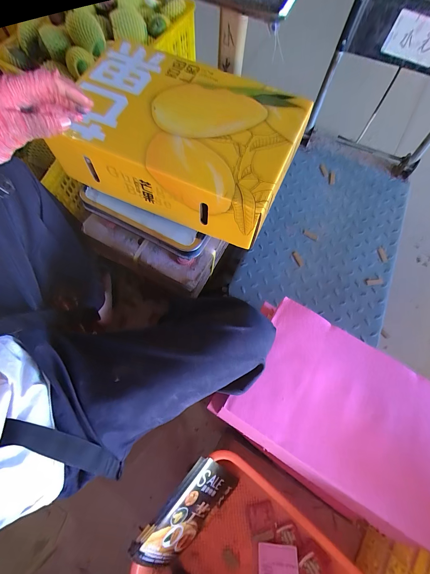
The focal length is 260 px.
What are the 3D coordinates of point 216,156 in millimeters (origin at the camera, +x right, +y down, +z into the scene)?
(3, -218, 431)

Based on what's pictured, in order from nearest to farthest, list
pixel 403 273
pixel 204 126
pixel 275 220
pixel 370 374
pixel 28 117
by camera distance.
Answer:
pixel 28 117
pixel 370 374
pixel 204 126
pixel 275 220
pixel 403 273

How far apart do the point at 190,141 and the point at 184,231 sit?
0.16 m

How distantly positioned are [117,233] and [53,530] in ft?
2.37

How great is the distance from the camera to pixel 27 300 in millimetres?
442

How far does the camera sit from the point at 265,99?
1.638 ft

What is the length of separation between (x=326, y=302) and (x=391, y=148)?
0.98 m

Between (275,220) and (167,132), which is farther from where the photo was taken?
(275,220)

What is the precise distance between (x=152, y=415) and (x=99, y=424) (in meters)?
0.07

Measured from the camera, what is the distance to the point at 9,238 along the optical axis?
456 millimetres

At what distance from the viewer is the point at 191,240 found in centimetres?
53.2

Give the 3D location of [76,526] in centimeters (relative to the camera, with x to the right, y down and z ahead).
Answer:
(-36.8, 63.4, 68.3)

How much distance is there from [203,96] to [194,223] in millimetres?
244

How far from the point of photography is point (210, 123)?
54.1 centimetres

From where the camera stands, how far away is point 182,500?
0.48m

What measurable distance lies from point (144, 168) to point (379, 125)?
41.33 inches

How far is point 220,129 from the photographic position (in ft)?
1.74

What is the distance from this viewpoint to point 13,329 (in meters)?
0.39

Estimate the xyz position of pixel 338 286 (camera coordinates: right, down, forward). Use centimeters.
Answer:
(33.8, -0.2, 70.5)

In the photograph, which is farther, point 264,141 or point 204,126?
point 204,126

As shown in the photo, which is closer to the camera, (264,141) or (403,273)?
(264,141)

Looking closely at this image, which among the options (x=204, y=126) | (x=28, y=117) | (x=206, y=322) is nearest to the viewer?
(x=28, y=117)

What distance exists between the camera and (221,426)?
2.264 feet
